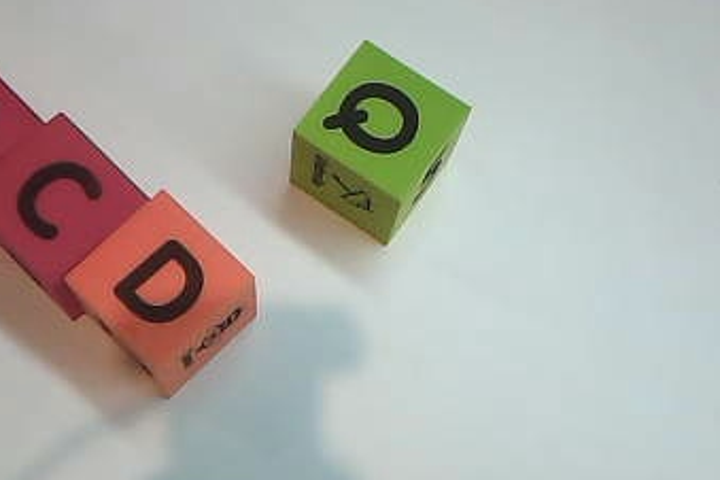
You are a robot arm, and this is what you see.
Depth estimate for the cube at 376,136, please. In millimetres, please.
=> Approximately 375mm
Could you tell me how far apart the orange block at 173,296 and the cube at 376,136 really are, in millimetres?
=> Approximately 101mm
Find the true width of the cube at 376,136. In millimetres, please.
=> Approximately 55mm
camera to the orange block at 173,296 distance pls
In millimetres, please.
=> Approximately 354mm
